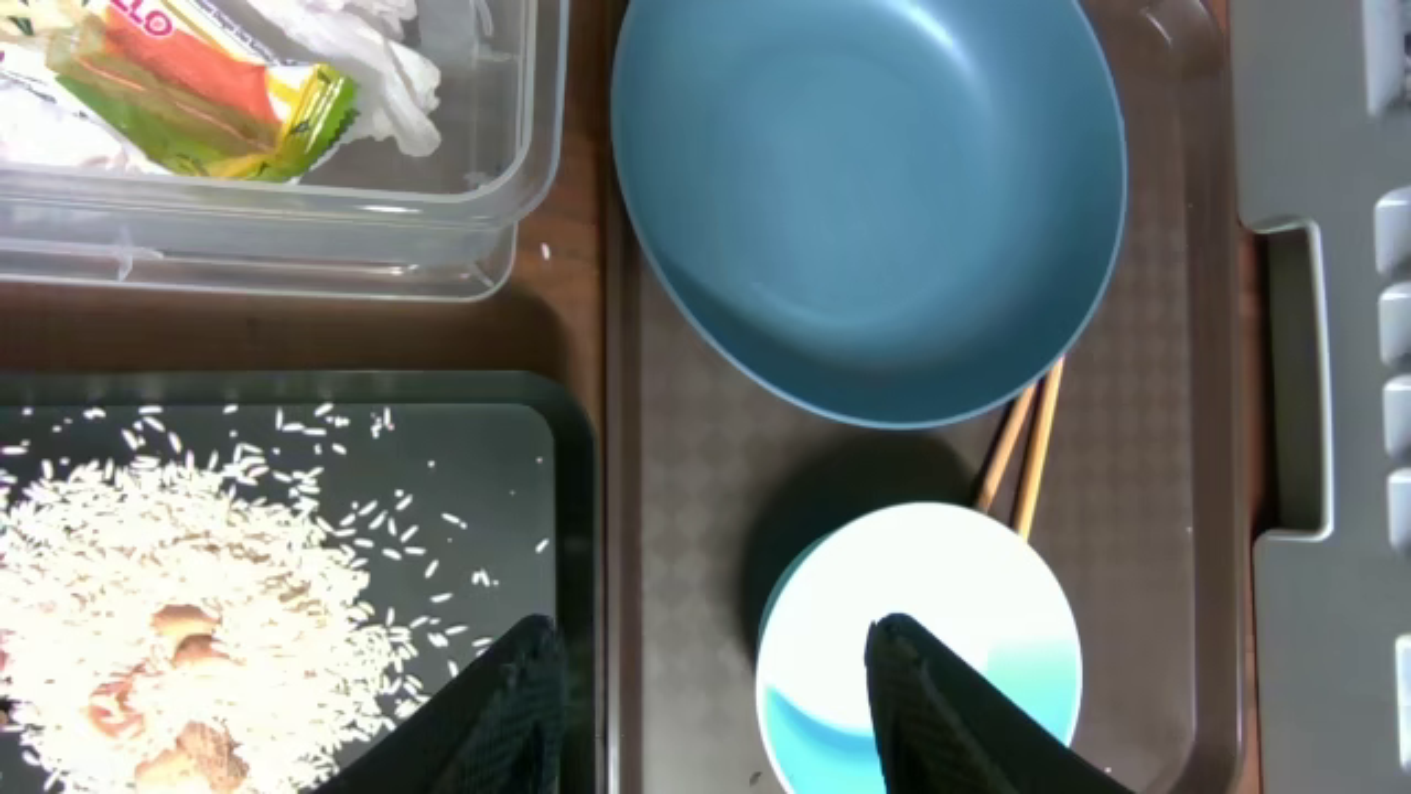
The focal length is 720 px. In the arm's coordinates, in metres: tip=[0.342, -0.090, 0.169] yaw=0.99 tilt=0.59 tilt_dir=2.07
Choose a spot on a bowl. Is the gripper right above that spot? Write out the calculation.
Bowl: pixel (927, 567)
Spot straight below the gripper: (564, 514)
Offset right in the image ~ 0.142 m
Offset up in the image ~ -0.023 m
Image right, in the arm's axes = (cos(yaw), sin(yaw)) = (cos(0.99), sin(0.99)) = (0.549, 0.836)
Image up, in the arm's axes = (-sin(yaw), cos(yaw)) = (-0.836, 0.549)
Move = offset right * image right + offset up * image up = 0.142 * (0.549, 0.836) + (-0.023) * (-0.836, 0.549) = (0.097, 0.106) m
Target = tip + move = (0.342, -0.090) + (0.097, 0.106) = (0.439, 0.016) m
Length of the move = sqrt(0.097**2 + 0.106**2) = 0.144 m
Lined up (within 0.02 m)? 0.144 >= 0.02, so no
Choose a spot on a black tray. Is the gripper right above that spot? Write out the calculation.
Black tray: pixel (569, 477)
Spot straight below the gripper: (564, 514)
Offset right in the image ~ 0.002 m
Offset up in the image ~ 0.013 m
Image right, in the arm's axes = (cos(yaw), sin(yaw)) = (cos(0.99), sin(0.99)) = (0.549, 0.836)
Image up, in the arm's axes = (-sin(yaw), cos(yaw)) = (-0.836, 0.549)
Move = offset right * image right + offset up * image up = 0.002 * (0.549, 0.836) + 0.013 * (-0.836, 0.549) = (-0.010, 0.009) m
Target = tip + move = (0.342, -0.090) + (-0.010, 0.009) = (0.332, -0.081) m
Length of the move = sqrt((-0.010)**2 + 0.009**2) = 0.013 m
Lined up (within 0.02 m)? 0.013 < 0.02, so yes
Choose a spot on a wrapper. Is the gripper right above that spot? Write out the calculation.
Wrapper: pixel (199, 89)
Spot straight below the gripper: (564, 514)
Offset right in the image ~ -0.100 m
Offset up in the image ~ 0.114 m
Image right, in the arm's axes = (cos(yaw), sin(yaw)) = (cos(0.99), sin(0.99)) = (0.549, 0.836)
Image up, in the arm's axes = (-sin(yaw), cos(yaw)) = (-0.836, 0.549)
Move = offset right * image right + offset up * image up = -0.100 * (0.549, 0.836) + 0.114 * (-0.836, 0.549) = (-0.150, -0.021) m
Target = tip + move = (0.342, -0.090) + (-0.150, -0.021) = (0.192, -0.111) m
Length of the move = sqrt((-0.150)**2 + (-0.021)**2) = 0.151 m
Lined up (within 0.02 m)? 0.151 >= 0.02, so no
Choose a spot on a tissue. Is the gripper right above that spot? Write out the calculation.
Tissue: pixel (362, 45)
Spot straight below the gripper: (564, 514)
Offset right in the image ~ -0.065 m
Offset up in the image ~ 0.137 m
Image right, in the arm's axes = (cos(yaw), sin(yaw)) = (cos(0.99), sin(0.99)) = (0.549, 0.836)
Image up, in the arm's axes = (-sin(yaw), cos(yaw)) = (-0.836, 0.549)
Move = offset right * image right + offset up * image up = -0.065 * (0.549, 0.836) + 0.137 * (-0.836, 0.549) = (-0.150, 0.021) m
Target = tip + move = (0.342, -0.090) + (-0.150, 0.021) = (0.192, -0.069) m
Length of the move = sqrt((-0.150)**2 + 0.021**2) = 0.151 m
Lined up (within 0.02 m)? 0.151 >= 0.02, so no
